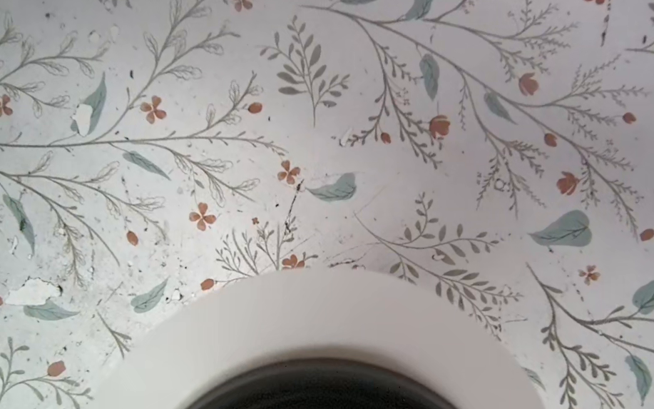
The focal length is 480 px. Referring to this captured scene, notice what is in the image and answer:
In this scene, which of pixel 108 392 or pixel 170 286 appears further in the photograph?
pixel 170 286

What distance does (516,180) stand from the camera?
280mm

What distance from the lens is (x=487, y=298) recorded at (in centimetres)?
27.3

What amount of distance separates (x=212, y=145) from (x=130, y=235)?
0.225 feet

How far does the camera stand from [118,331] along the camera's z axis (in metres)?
0.273

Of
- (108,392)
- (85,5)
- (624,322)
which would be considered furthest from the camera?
(85,5)

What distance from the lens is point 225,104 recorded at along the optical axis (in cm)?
28.6

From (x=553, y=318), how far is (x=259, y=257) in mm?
173

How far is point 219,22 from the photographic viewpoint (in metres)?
0.290

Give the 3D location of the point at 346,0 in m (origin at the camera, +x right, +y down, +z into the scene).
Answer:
(0.011, -0.104, 0.291)

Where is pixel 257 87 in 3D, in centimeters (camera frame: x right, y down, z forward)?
(-4.0, -6.0, 28.6)

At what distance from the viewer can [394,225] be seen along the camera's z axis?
27.8cm

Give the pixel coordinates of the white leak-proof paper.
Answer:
(311, 317)

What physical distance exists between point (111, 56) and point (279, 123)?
10.3 centimetres

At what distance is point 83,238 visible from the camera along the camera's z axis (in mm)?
279

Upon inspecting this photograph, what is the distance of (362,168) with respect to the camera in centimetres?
28.1

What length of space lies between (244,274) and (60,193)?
11.6cm
